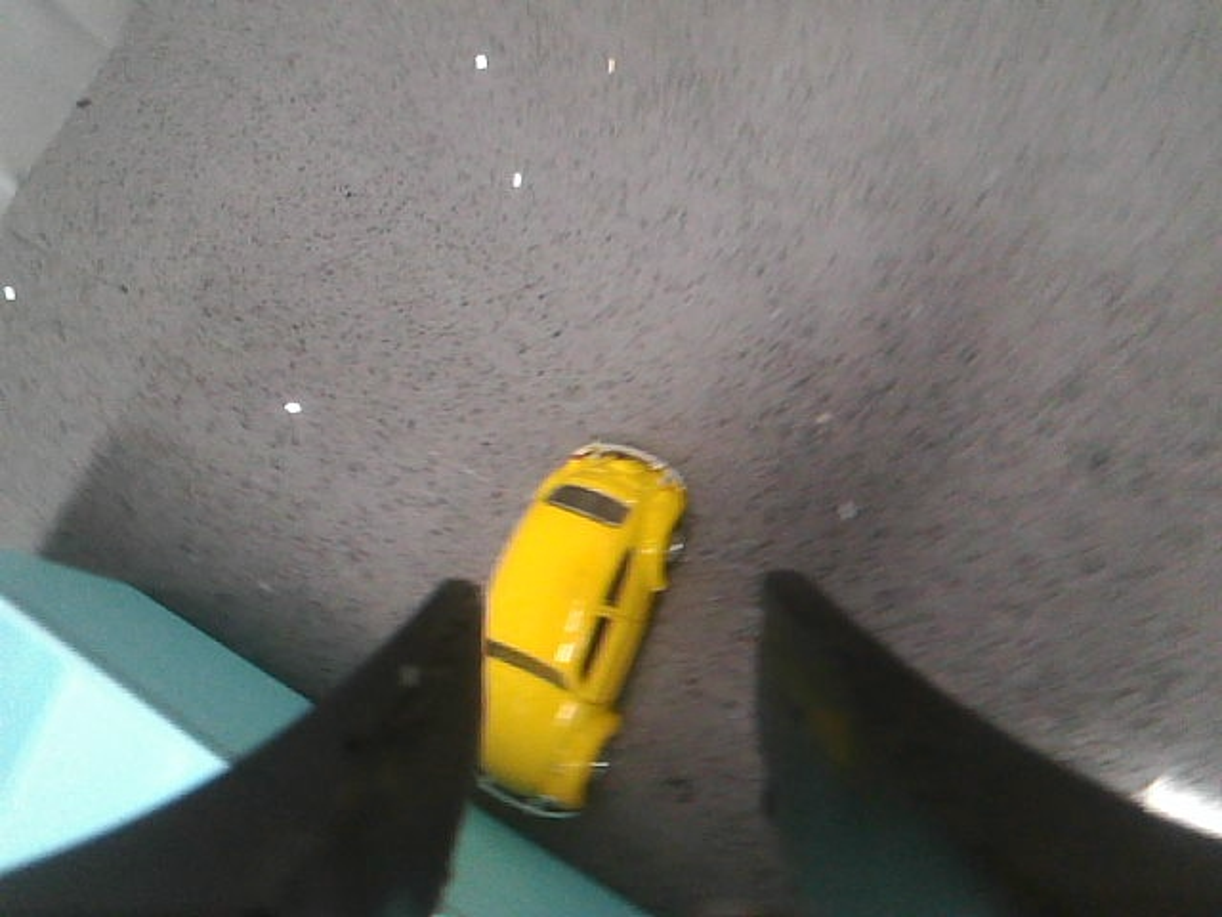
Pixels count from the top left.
Can the hand, opened 8 centimeters, get around the car? Return a boolean.
true
Give me the longest visible dimension of the car. I need it in centimeters. Leave out the unit.
11.5
